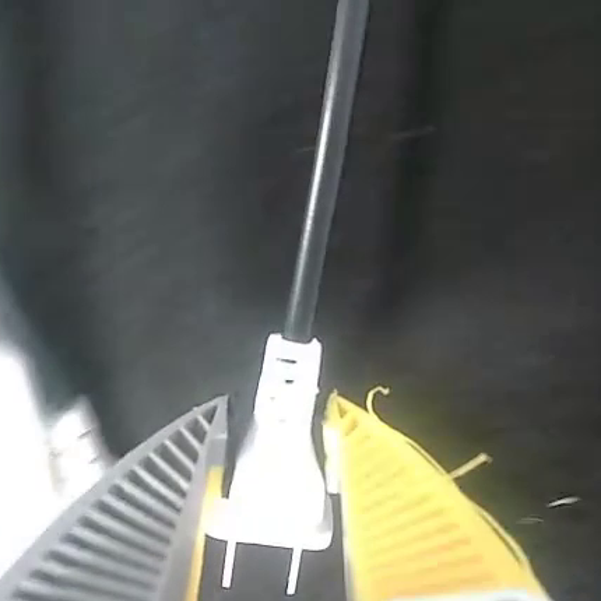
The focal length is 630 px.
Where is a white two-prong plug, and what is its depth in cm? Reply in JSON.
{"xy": [277, 506], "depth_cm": 12.2}
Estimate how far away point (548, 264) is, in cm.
13.5
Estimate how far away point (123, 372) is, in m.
0.145
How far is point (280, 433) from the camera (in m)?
0.122
